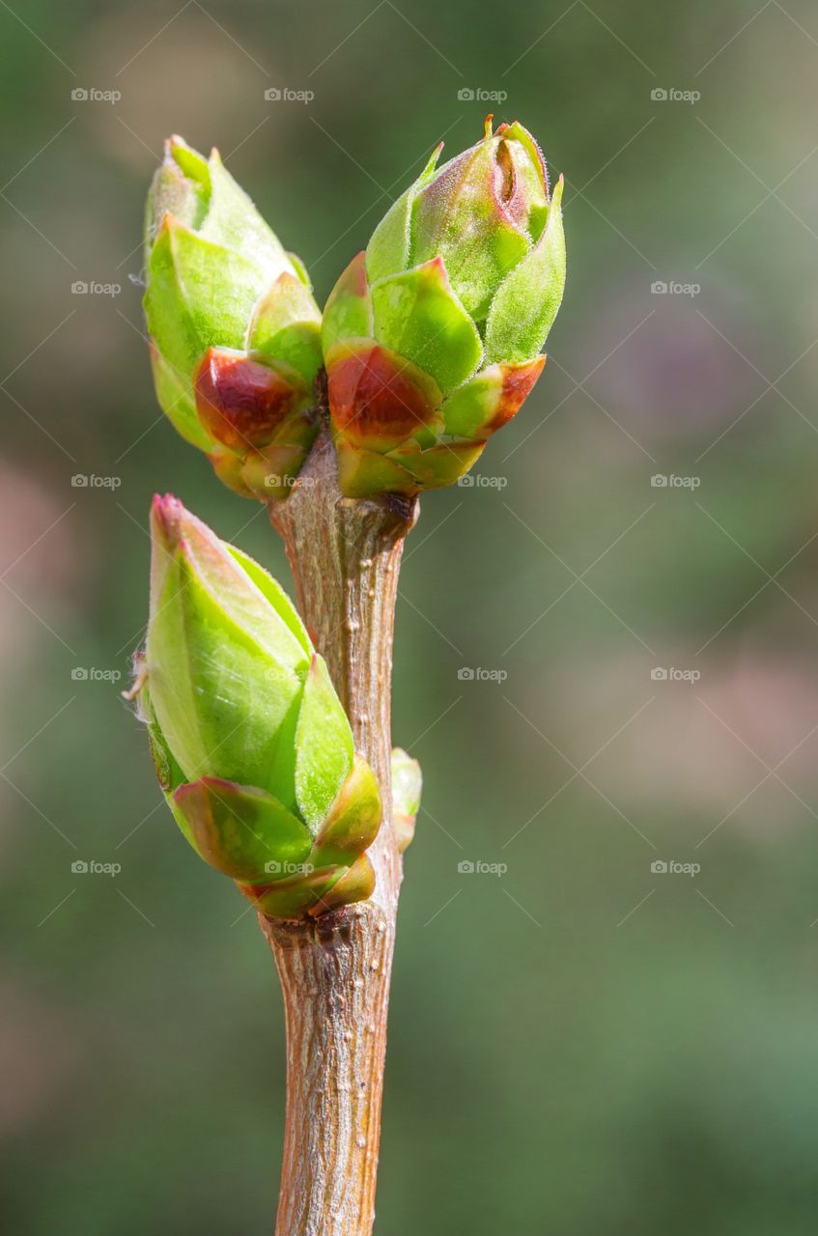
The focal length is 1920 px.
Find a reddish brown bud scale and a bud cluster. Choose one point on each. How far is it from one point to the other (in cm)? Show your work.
Reddish brown bud scale: pixel (376, 397), depth ≈ 6.1 cm
Bud cluster: pixel (375, 327), depth ≈ 6.1 cm
Difference in the image plane ≈ 0.2 cm
Depth difference = 6.1 - 6.1 = 0.0 cm
Distance = √(difference in the image plane² + depth difference²) = √(0.2² + 0.0²) = 0.2 cm
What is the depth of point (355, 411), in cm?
6.1
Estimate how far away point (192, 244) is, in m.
0.06
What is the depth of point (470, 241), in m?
0.06
